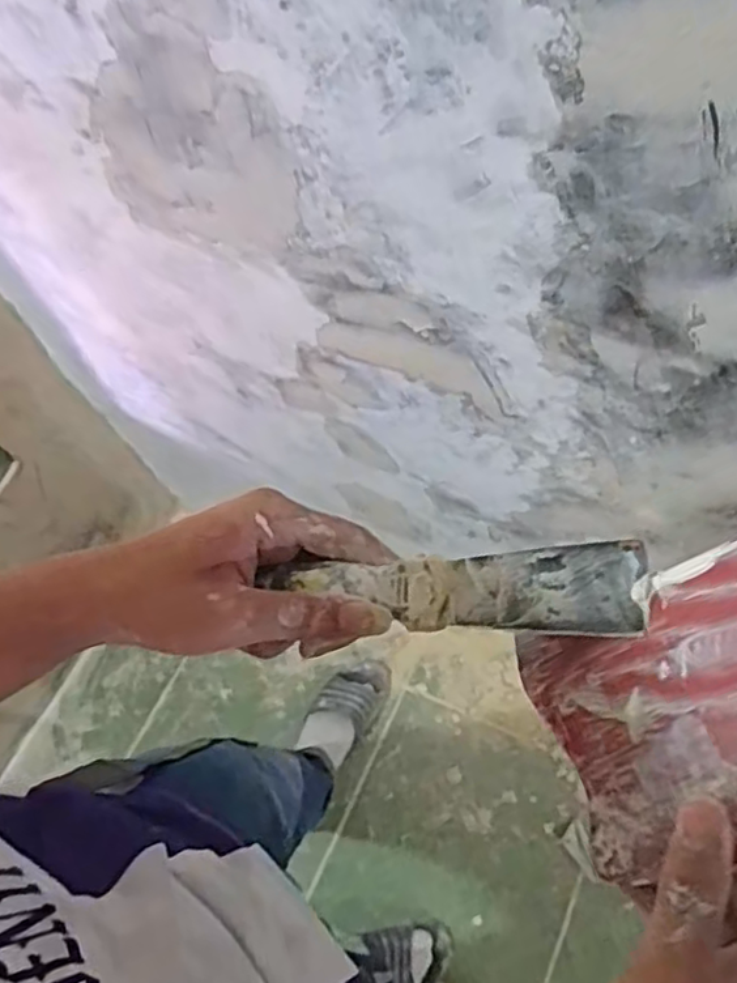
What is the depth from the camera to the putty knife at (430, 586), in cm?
33.3
